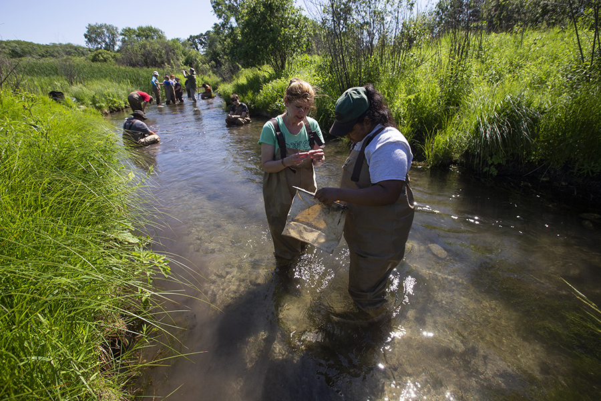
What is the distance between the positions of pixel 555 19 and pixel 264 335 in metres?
11.0

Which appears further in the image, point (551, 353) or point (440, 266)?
point (440, 266)

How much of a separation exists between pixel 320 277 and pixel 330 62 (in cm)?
739

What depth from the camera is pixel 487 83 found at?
6.12 meters

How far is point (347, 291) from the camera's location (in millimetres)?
2959

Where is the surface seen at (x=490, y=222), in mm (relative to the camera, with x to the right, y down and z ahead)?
(2832, 324, 3979)

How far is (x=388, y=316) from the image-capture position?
8.61 feet

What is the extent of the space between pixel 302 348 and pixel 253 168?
5.05 m

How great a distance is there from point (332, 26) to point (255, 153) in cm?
418

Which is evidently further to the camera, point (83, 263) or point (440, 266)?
point (440, 266)

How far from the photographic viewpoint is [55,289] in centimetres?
160

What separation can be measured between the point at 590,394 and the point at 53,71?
25.4m

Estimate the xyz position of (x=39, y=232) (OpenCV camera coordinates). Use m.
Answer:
(-1.80, 0.22, 1.83)

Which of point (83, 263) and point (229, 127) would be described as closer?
point (83, 263)

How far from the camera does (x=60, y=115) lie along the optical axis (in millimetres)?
4352

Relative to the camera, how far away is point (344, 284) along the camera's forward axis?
3.06 m

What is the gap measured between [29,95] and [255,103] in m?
9.07

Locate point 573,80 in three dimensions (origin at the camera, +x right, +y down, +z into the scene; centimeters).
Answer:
(456, -200, 445)

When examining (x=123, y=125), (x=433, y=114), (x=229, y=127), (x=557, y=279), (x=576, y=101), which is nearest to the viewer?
(x=557, y=279)

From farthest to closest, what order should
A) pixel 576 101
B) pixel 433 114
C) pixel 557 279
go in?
pixel 433 114 → pixel 576 101 → pixel 557 279

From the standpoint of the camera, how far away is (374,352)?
2.32 m

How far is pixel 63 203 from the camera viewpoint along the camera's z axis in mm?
2273

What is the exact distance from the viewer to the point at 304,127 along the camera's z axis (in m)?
2.67
